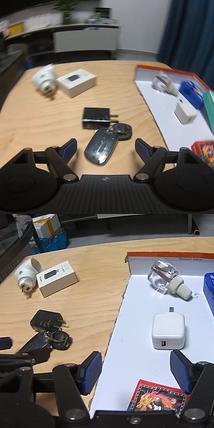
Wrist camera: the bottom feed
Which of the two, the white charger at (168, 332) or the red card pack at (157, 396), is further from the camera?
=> The white charger, by depth.
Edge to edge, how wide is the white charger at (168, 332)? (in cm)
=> Roughly 4.2 cm.
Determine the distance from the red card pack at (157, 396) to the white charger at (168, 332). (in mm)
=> Straight line: 81 mm.
